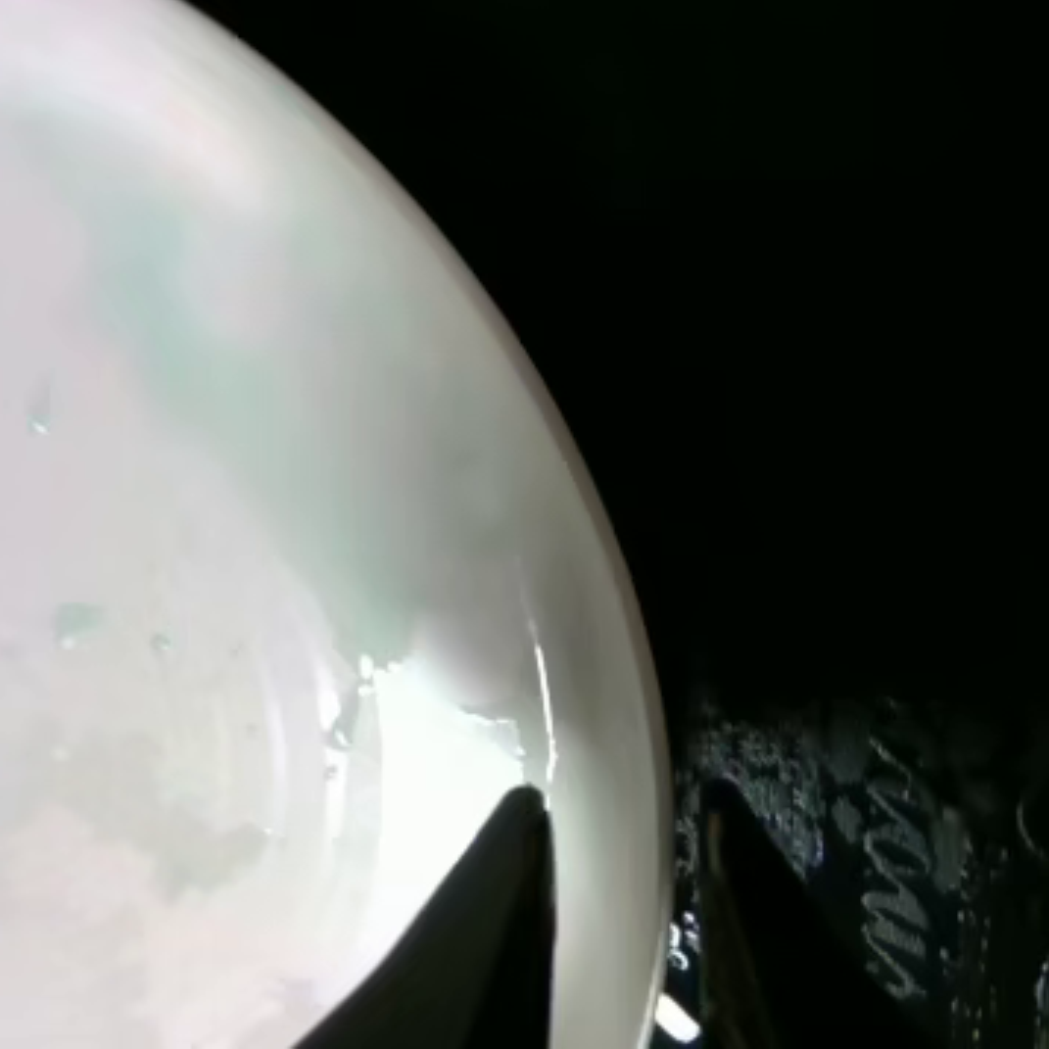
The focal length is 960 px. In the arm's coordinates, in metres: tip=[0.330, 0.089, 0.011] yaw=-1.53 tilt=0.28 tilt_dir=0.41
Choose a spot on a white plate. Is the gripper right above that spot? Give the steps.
White plate: at (127, 459)
Going straight down, the gripper lands at: (621, 785)
Error right in the image ≈ -0.060 m
Error up in the image ≈ 0.037 m
Image right, in the arm's axes = (cos(yaw), sin(yaw)) = (cos(-1.53), sin(-1.53)) = (0.041, -0.999)
Image up, in the arm's axes = (-sin(yaw), cos(yaw)) = (0.999, 0.041)
Move = error right × image right + error up × image up = -0.060 × (0.041, -0.999) + 0.037 × (0.999, 0.041) = (0.035, 0.061) m
Goal = tip + move = (0.330, 0.089) + (0.035, 0.061) = (0.365, 0.150) m
Distance to move = √(0.035² + 0.061²) = 0.070 m
Lined up (within 0.02 m)? 0.070 ≥ 0.02, so no
